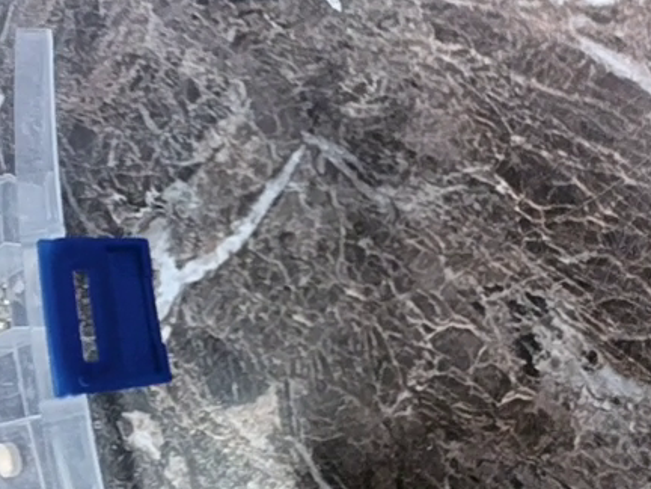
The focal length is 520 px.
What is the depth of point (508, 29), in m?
0.093
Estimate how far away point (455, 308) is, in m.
0.095
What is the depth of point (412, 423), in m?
0.096
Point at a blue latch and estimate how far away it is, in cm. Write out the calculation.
Position in the image: (127, 358)
Endpoints: (94, 238), (113, 389)
Apparent size = √((113 − 94)² + (389 − 238)²) = 152 px
Actual size ≈ 3.2 cm
Distance from the camera = focal length × actual size ÷ apparent size = 520 × 3.2 ÷ 152 = 10.9 cm
